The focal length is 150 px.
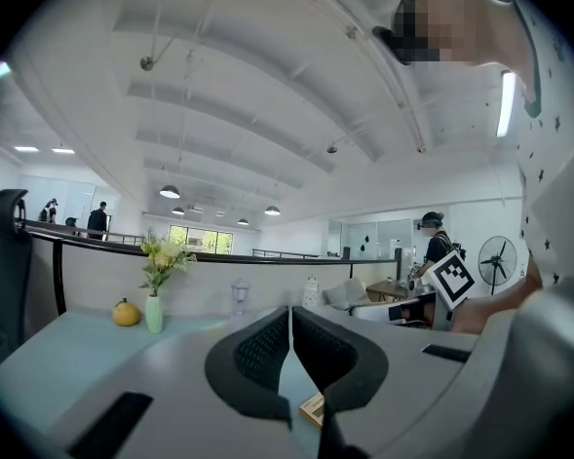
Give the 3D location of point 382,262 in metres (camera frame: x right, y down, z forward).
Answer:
(1.287, 0.440, 1.755)

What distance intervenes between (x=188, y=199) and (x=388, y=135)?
6.669 metres

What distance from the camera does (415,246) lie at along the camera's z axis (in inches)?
144.28

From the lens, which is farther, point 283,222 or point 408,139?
point 283,222

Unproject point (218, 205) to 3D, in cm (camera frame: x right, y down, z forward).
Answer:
(-281.7, -102.2, 575.3)

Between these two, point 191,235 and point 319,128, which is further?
point 191,235

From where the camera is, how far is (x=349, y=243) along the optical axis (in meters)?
5.349

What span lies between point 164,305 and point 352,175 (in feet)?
15.651

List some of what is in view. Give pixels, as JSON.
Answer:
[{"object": "calculator", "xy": [313, 408]}]

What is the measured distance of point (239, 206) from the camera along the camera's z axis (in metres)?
6.086

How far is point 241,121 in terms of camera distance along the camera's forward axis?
2.703 meters

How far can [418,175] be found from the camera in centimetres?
259.2

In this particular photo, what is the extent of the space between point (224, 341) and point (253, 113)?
3.589 m

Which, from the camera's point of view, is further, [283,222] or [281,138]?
[283,222]

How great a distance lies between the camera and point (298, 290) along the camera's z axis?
84.8 centimetres

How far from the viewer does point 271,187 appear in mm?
5547

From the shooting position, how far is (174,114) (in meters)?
2.211

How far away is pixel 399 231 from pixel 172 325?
5.350 m
